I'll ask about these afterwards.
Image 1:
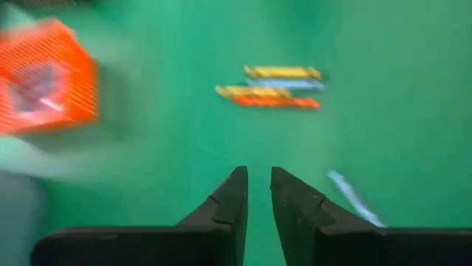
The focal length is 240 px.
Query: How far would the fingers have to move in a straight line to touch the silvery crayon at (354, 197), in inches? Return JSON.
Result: {"answer_in": 7}
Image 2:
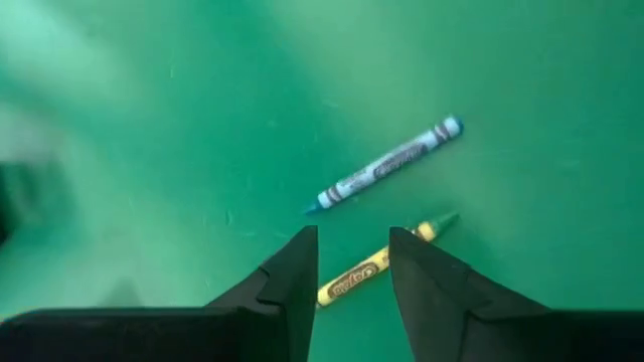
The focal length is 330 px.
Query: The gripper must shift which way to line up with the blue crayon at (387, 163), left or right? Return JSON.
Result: {"answer": "right"}
